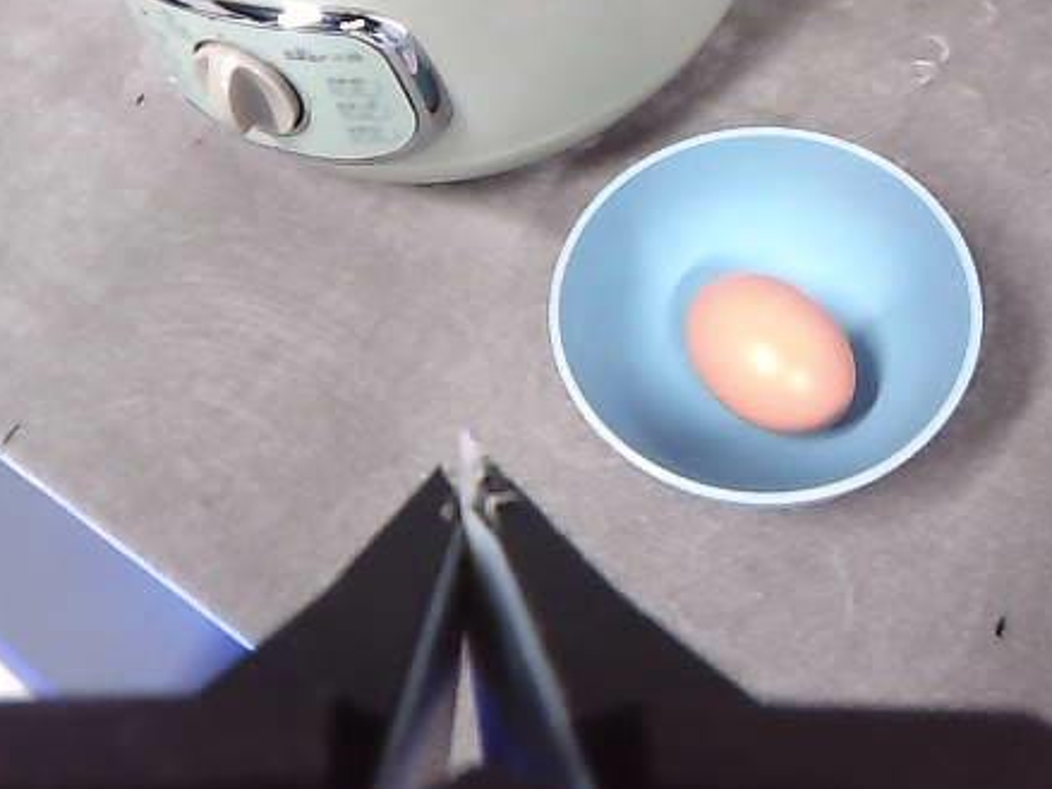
In image terms, the vertical direction the egg must move to reach the blue bowl-shaped plate @ x=799, y=207 is up.
Centring the egg horizontally in the photo means moving it to the left.
